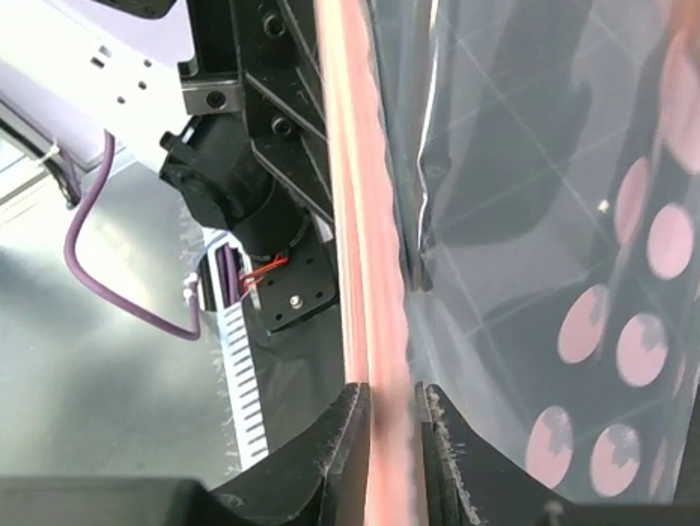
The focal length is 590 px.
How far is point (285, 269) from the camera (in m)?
0.520
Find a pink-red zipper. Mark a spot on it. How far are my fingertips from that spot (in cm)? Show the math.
Where the fingertips would meet: pixel (390, 396), depth: about 14.9 cm
Pink-red zipper: pixel (371, 266), depth: about 13.3 cm
Forward = object depth - fingertip depth = 13.3 - 14.9 = -1.6 cm
Right of the fingertips: about -0.4 cm
Down from the fingertips: about -3.1 cm
Straight-line distance = sqrt(forward^2 + right^2 + down^2) = sqrt((-1.6)^2 + (-0.4)^2 + (-3.1)^2) = 3.5 cm
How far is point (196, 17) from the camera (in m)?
0.171
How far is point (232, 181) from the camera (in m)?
0.434
